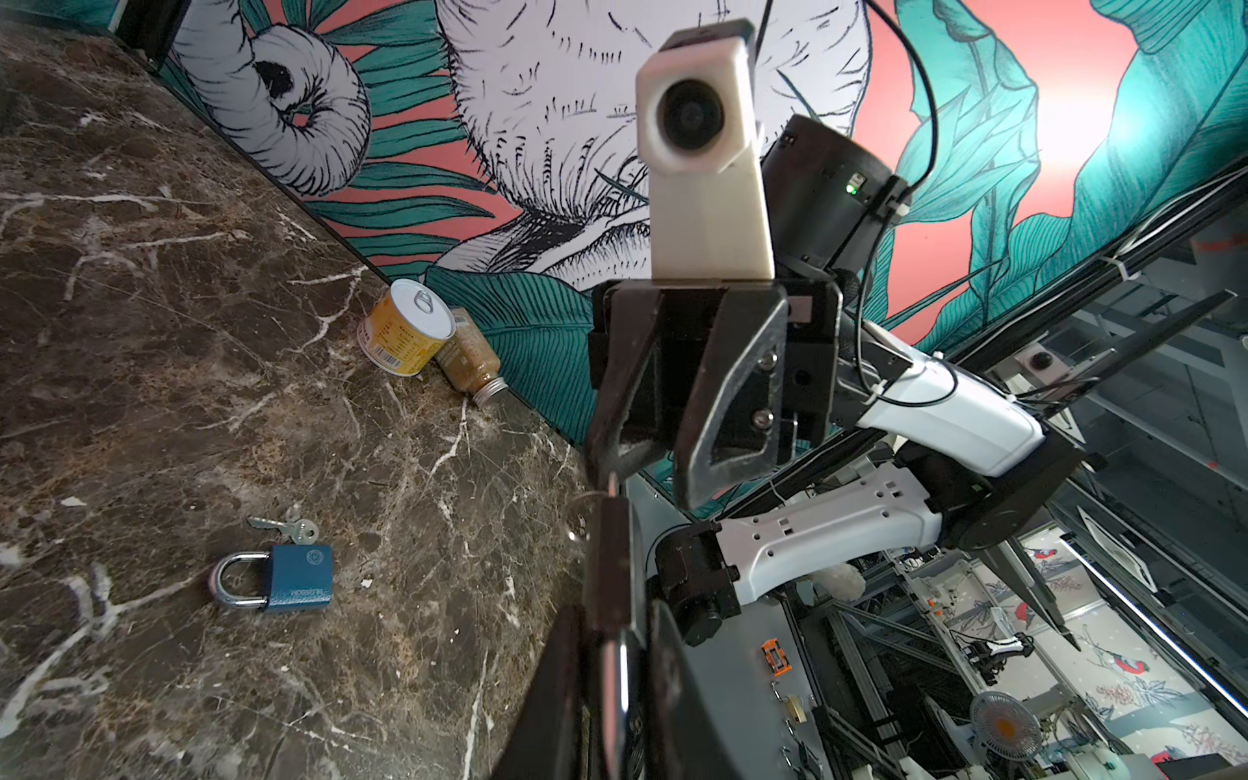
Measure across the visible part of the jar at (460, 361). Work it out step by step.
Actual size ≈ 6.0 cm
Endpoints: (444, 372), (488, 343)
Size in pixels = sqrt((488 - 444)^2 + (372 - 343)^2) = 53 px
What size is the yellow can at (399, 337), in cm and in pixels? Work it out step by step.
Actual size ≈ 9.4 cm
Endpoints: (377, 364), (435, 293)
Size in pixels = sqrt((435 - 377)^2 + (364 - 293)^2) = 92 px
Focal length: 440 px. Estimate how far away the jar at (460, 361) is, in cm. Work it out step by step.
Distance = focal length * actual size / size in pixels = 440 * 6.0 / 53 = 49.8 cm
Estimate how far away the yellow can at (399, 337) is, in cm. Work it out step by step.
Distance = focal length * actual size / size in pixels = 440 * 9.4 / 92 = 45.0 cm
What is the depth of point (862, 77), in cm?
51.6
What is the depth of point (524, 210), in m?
0.587
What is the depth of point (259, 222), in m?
0.444
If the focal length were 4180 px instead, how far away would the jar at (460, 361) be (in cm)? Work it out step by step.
Distance = focal length * actual size / size in pixels = 4180 * 6.0 / 53 = 473.2 cm
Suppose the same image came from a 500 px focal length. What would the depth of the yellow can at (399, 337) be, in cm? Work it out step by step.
Distance = focal length * actual size / size in pixels = 500 * 9.4 / 92 = 51.1 cm
